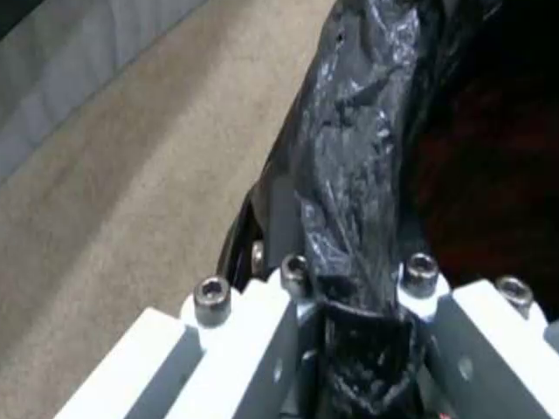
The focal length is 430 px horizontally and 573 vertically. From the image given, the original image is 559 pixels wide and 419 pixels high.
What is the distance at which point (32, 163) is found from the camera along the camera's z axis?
522 millimetres

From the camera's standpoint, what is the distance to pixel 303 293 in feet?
0.310

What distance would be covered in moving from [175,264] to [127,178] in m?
0.110

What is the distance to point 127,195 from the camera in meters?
0.515

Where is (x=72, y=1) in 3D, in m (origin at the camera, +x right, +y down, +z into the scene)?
(-0.231, -0.175, 0.469)

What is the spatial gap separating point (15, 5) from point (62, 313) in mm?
234

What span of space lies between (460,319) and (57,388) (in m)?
0.437

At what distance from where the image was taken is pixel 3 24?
1.100 ft

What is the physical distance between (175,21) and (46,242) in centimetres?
30.0

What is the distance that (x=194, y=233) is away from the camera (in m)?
0.501

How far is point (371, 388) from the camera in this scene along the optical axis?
0.297 feet

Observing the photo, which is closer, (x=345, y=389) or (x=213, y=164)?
(x=345, y=389)

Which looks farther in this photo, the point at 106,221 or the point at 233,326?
the point at 106,221

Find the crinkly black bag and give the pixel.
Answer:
(371, 116)

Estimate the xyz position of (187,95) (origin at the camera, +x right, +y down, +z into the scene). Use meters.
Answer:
(-0.127, -0.119, 0.587)

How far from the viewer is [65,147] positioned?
535mm

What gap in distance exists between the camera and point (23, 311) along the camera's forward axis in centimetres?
45.0

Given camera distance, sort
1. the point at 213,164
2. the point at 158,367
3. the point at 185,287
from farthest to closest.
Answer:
1. the point at 213,164
2. the point at 185,287
3. the point at 158,367
